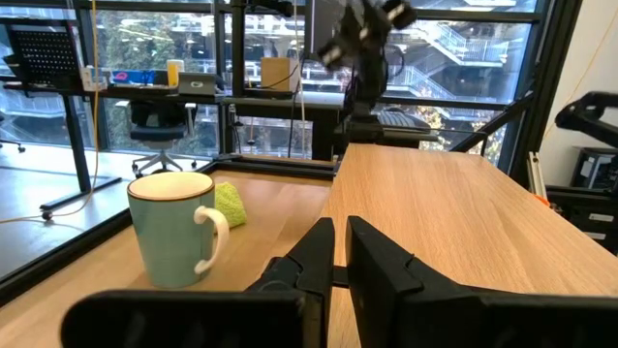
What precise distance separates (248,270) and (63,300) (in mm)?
202

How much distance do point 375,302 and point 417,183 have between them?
1.003 feet

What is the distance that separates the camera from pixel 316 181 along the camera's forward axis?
0.772 metres

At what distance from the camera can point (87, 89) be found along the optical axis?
74.52 inches

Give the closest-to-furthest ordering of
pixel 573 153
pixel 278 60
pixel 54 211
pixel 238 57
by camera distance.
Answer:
pixel 238 57
pixel 278 60
pixel 54 211
pixel 573 153

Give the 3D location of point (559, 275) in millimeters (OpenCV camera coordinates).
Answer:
(162, 66, 199)

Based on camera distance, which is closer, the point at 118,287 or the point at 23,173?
the point at 118,287

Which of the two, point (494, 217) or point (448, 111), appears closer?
point (494, 217)

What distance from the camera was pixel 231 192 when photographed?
0.535m

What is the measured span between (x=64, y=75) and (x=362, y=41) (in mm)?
2094

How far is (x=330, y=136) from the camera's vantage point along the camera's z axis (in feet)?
3.618

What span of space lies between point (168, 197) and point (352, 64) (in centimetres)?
40.2

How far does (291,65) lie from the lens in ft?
4.146

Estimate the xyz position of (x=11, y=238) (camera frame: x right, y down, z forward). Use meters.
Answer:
(-1.850, 0.403, 1.940)

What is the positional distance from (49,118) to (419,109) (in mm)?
4044

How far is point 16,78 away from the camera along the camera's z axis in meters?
1.904

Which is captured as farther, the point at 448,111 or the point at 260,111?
the point at 448,111

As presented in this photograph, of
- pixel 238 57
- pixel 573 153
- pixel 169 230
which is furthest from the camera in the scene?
pixel 573 153

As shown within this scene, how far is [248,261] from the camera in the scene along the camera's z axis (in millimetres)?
433

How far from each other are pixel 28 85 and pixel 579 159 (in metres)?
5.055

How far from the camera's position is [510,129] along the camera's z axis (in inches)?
29.95

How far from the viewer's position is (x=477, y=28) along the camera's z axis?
9.269 ft

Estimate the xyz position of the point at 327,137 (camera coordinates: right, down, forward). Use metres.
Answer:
(0.067, -0.129, 1.105)
